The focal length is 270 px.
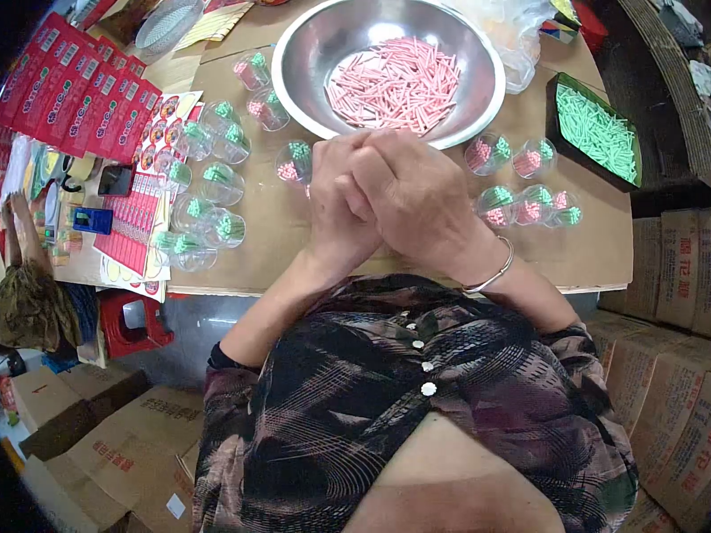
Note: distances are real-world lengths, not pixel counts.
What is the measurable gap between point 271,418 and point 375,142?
207 mm

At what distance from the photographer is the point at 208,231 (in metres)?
0.396

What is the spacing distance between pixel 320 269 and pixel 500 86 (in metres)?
0.383

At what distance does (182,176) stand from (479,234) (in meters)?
0.521

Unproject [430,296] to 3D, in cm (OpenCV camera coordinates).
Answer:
(8.5, 3.5, 30.5)

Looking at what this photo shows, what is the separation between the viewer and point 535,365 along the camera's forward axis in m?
0.168

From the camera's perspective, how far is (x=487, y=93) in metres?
0.324

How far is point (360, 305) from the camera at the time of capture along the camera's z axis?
0.301 meters

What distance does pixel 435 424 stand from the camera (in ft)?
0.552

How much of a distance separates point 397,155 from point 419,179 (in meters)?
0.021

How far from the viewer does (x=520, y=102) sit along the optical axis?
0.410m

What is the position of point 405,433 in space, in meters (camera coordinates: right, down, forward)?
(0.031, 0.111, 0.156)

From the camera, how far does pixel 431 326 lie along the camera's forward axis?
226 mm

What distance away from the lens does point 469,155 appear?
0.408m

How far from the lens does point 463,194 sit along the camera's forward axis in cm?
18.6

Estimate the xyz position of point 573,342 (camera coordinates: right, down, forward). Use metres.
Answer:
(0.237, 0.086, 0.222)
